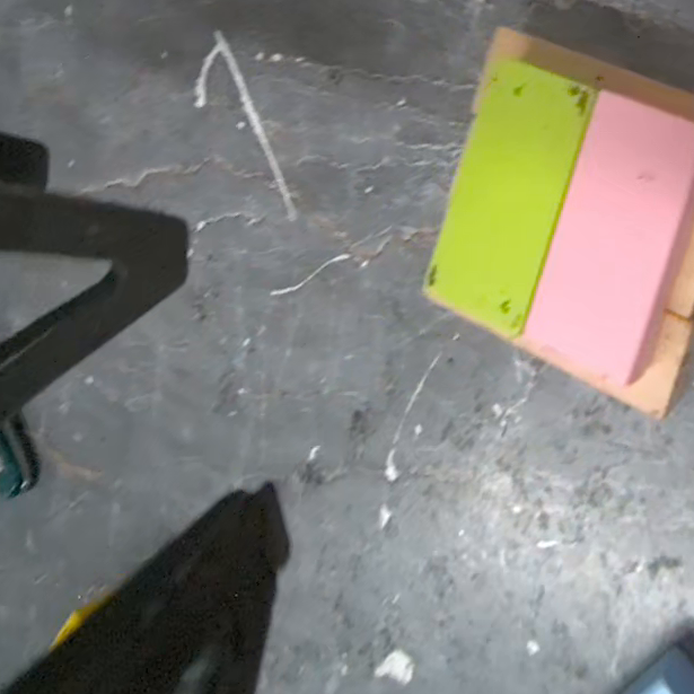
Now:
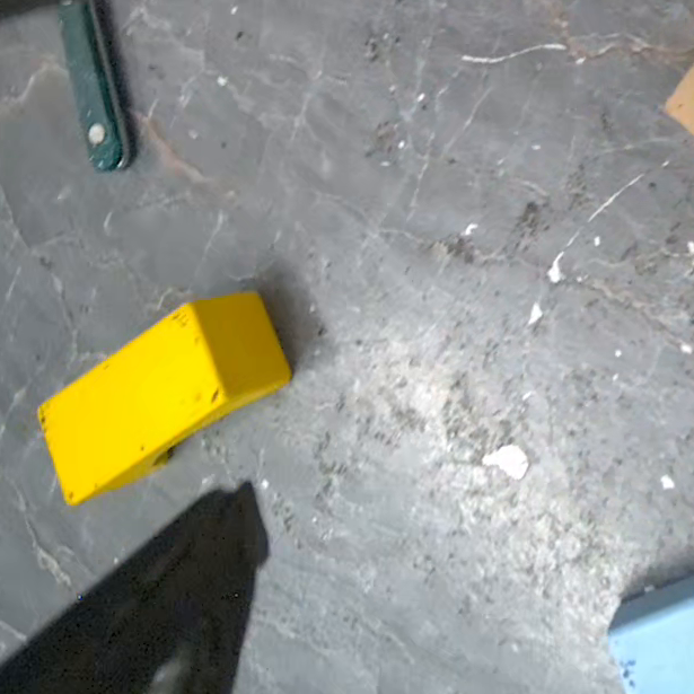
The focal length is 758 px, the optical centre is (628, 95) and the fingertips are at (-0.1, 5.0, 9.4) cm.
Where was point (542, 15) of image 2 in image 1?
[324, 232]
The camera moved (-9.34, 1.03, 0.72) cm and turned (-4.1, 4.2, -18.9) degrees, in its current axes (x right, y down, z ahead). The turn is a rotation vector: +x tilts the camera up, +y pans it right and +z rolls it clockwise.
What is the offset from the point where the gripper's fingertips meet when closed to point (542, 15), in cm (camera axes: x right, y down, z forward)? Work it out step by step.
Same point in image 1: (324, 232)
Lens distortion: small
Corrected for the turn = (324, 232) rotated by (4.1, -4.2, 18.9) degrees = (240, 64)
Shift in x = 240 − 542 = -302 px
Pixels from centre = 240 − 628 = -388 px
Depth = (focal length × move right − pixels from centre × move ahead) / shift = (758 × (-9.34) − (-388) × 0.72) / (-302) = (-7079.72 − (-279.36)) / (-302) = -6800.36 / (-302) = 22.5 cm
Right of the camera ≈ -2.6 cm
Down from the camera ≈ -2.2 cm
From the fingertips = (right, down, depth) − fingertips = (-2.6, -2.2, 22.5) − (-0.1, 5.0, 9.4) = (-2.5, -7.2, 13.1) cm
Between the fingers? no
